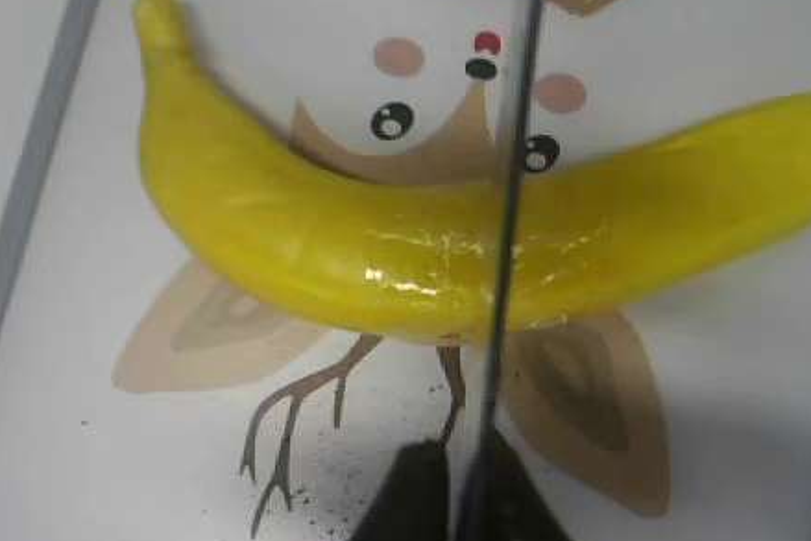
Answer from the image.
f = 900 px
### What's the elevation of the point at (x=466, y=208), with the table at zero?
It's 1.4 inches up.

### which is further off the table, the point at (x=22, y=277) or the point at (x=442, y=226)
The point at (x=442, y=226) is higher.

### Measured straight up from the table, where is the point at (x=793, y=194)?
Its height is 1.5 inches.

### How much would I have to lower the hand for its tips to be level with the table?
I'd estimate 4.5 inches.

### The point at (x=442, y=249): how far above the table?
Its height is 1.5 inches.

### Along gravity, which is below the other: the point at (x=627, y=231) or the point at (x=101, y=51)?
It's the point at (x=101, y=51).

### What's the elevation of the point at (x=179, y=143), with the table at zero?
Its height is 1.2 inches.

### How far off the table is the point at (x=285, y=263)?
It's 1.4 inches up.

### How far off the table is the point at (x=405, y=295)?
It's 1.4 inches up.

